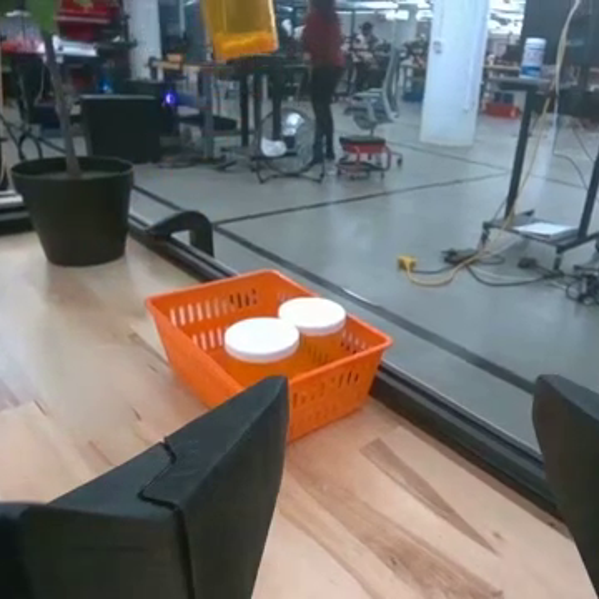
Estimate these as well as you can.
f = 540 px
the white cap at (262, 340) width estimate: 0.044 m
